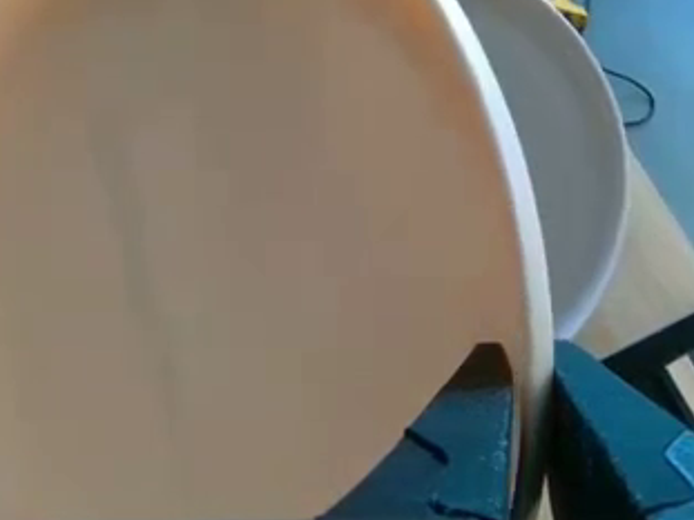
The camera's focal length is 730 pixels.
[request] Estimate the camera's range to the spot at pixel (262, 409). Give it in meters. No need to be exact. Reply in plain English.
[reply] The range from the camera to the spot at pixel (262, 409) is 0.14m.
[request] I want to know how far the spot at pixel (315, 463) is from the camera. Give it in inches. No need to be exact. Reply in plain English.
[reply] The distance from the camera to the spot at pixel (315, 463) is 5in.
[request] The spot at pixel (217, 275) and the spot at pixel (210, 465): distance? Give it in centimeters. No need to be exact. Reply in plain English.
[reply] As the crow flies, the spot at pixel (217, 275) to the spot at pixel (210, 465) is 4cm.
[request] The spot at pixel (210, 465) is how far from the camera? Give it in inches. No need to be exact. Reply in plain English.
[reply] From where the picture was taken, the spot at pixel (210, 465) is about 6in away.
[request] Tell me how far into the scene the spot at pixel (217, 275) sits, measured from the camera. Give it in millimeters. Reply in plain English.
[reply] In this image, the depth of the spot at pixel (217, 275) is roughly 149mm.
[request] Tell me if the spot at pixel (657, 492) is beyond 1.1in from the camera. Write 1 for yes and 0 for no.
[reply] 1
